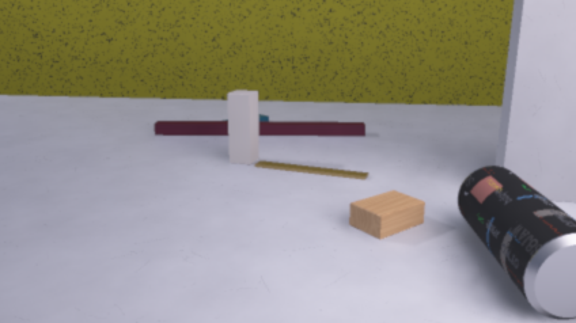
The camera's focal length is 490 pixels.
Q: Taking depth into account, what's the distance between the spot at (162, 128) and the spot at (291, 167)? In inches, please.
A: 9.4
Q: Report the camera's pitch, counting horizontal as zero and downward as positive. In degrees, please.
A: 17
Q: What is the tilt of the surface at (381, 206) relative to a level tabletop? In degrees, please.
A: 1
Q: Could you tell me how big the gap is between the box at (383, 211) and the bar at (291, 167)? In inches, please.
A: 3.4
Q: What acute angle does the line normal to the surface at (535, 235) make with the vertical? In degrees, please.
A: 41
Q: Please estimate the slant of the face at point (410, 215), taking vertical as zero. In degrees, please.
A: 1
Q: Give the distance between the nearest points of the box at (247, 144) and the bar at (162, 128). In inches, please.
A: 4.2
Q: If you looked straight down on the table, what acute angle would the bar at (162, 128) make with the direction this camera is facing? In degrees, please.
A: 90
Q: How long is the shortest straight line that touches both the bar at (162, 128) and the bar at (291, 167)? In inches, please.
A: 5.3
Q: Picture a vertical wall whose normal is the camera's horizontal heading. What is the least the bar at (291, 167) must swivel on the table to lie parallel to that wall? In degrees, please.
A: 22
